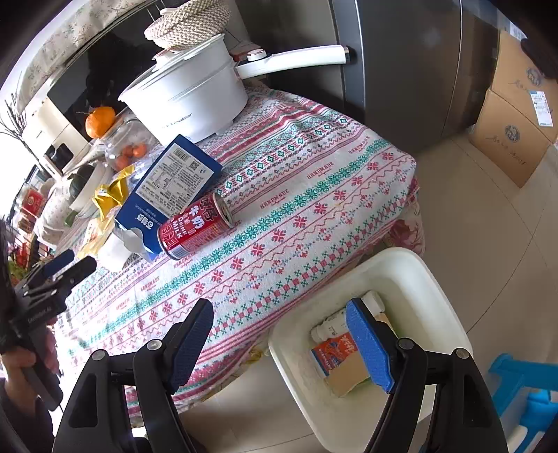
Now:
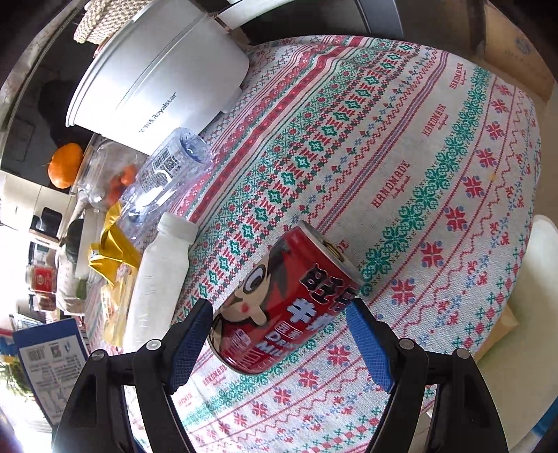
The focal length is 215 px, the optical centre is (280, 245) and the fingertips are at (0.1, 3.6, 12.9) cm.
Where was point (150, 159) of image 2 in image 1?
[162, 148]
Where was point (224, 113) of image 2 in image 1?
[216, 134]
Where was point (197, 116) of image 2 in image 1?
[200, 131]
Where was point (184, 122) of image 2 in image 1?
[190, 132]
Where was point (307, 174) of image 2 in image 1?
[238, 185]
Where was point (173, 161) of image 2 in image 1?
[173, 155]
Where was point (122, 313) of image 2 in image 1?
[105, 235]
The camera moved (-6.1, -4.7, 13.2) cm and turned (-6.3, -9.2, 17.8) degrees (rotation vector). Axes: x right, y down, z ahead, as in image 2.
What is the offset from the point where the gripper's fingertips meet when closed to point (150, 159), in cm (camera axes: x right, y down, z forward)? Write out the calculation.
Same point in image 1: (162, 148)
Lens distortion: too large to triangulate
Estimated depth ≈ 18.0 cm
Right of the camera ≈ -13.5 cm
Down from the camera ≈ -8.9 cm
Offset = (right, down, depth) − fingertips = (-13.5, -8.9, 18.0) − (0.1, 3.6, 12.9) = (-13.6, -12.5, 5.1) cm
Between the fingers? no
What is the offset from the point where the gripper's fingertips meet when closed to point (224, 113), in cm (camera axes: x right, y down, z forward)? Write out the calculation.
Same point in image 1: (216, 134)
Lens distortion: too large to triangulate
Estimated depth ≈ 22.9 cm
Right of the camera ≈ -7.1 cm
Down from the camera ≈ -16.8 cm
Offset = (right, down, depth) − fingertips = (-7.1, -16.8, 22.9) − (0.1, 3.6, 12.9) = (-7.2, -20.4, 10.0) cm
Between the fingers? no
